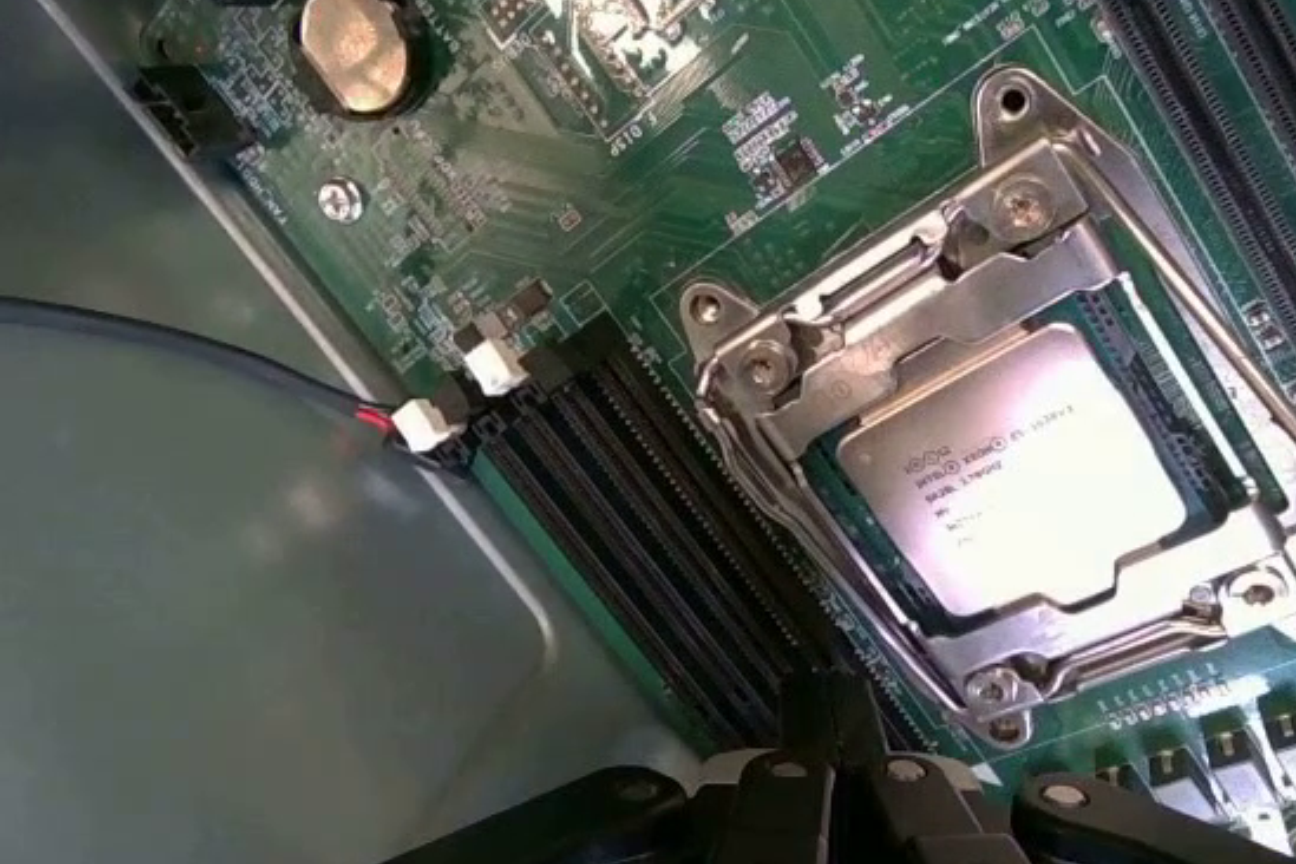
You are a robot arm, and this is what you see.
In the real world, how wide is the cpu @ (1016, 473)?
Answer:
To fit around the cpu @ (1016, 473), the fingers should spread 4.3 cm.
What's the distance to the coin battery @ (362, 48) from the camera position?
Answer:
Looking through the camera, the coin battery @ (362, 48) is about 14.8 cm away.
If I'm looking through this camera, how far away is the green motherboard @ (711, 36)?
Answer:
Relative to the camera, the green motherboard @ (711, 36) sits at a depth of 13.7 cm.
